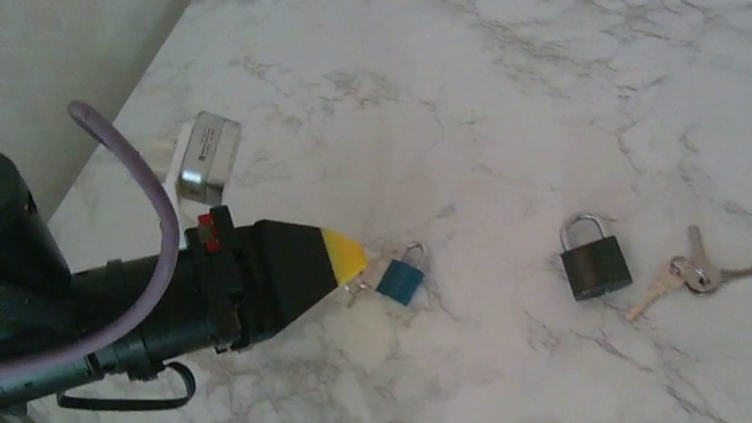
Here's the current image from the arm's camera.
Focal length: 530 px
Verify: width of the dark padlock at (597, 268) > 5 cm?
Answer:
Nope
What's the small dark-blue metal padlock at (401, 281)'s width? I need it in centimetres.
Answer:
2.4 cm or so.
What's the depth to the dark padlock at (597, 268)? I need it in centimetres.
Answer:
28.7 cm or so.
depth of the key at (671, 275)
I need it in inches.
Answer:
Depth: 11.1 in.
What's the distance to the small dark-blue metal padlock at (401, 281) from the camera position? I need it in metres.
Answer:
Close to 0.338 m.
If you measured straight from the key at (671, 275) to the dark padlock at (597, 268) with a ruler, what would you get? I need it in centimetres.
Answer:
approx 3.8 cm
